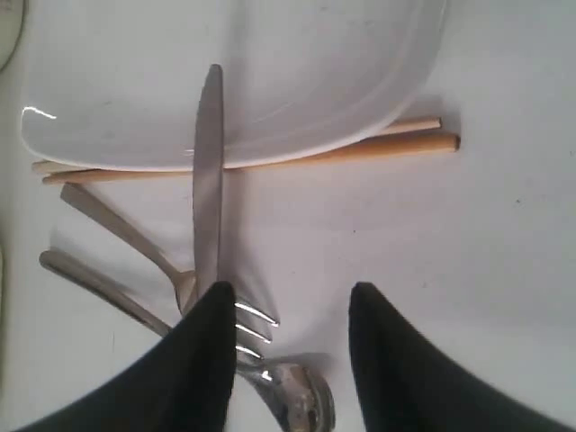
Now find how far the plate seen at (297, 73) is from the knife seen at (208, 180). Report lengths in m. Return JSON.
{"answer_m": 0.062}

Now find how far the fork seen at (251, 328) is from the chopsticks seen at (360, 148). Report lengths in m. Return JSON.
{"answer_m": 0.091}

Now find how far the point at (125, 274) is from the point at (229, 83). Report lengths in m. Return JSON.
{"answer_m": 0.114}

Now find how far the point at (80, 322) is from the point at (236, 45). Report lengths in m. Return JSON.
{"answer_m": 0.172}

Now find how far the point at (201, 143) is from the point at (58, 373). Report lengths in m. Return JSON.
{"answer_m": 0.163}

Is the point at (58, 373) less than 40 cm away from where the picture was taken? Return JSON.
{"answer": true}

